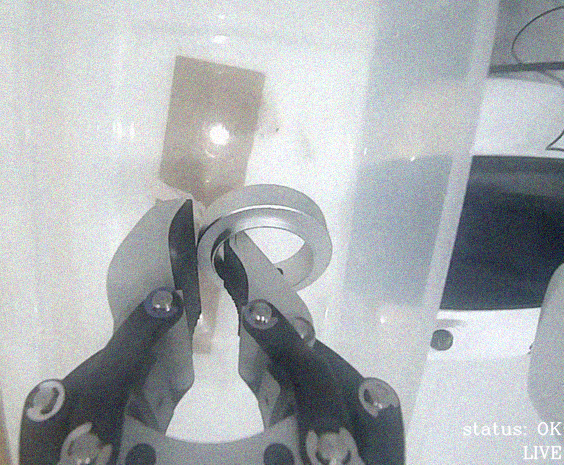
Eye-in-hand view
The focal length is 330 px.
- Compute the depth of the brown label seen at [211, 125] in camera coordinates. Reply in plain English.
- Estimated at 22.7 centimetres.
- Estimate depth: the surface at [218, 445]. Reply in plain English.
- 5.9 centimetres or so.
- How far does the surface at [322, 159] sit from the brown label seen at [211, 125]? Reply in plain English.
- Around 8.4 centimetres, point to point.
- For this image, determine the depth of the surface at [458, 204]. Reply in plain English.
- It's 17.5 centimetres away.
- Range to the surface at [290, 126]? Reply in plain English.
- Looks like 24.0 centimetres.
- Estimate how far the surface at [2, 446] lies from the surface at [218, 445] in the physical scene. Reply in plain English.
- My estimate is 31.2 centimetres.
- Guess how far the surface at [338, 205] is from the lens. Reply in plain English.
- Somewhere near 26.1 centimetres.
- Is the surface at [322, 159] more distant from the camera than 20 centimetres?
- yes
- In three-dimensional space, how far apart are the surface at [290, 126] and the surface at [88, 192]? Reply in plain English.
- It comes to 15.4 centimetres.
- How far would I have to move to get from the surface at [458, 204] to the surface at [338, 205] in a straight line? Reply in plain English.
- Just about 9.6 centimetres.
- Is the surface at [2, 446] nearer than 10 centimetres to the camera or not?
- no
